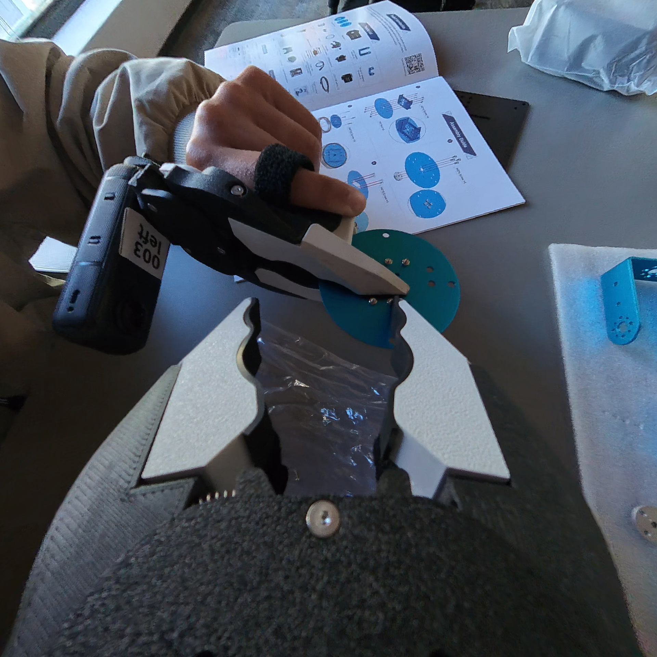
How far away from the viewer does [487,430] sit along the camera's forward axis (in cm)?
6.9

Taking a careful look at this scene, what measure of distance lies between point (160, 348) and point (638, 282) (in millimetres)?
404

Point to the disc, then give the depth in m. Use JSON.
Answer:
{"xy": [419, 270], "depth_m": 0.163}

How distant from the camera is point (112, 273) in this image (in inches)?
5.76

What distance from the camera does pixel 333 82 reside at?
1.106 feet

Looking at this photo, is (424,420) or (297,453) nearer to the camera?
(424,420)

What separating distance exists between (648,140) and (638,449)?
1.002ft

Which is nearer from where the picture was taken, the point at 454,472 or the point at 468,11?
the point at 454,472

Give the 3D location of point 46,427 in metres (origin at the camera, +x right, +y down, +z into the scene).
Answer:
(-0.237, 0.084, 0.232)

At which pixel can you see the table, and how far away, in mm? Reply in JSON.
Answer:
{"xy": [533, 319], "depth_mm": 223}

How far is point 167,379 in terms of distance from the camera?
3.32 inches

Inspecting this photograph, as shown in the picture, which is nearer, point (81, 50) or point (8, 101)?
point (8, 101)

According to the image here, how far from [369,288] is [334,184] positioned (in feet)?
0.193

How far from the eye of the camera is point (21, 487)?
216mm

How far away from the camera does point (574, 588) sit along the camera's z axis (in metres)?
0.045

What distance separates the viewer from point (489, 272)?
0.242 m

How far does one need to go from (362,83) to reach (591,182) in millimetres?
274

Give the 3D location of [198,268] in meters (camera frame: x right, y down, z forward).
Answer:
(-0.130, -0.060, 0.275)

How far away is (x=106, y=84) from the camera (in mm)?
234
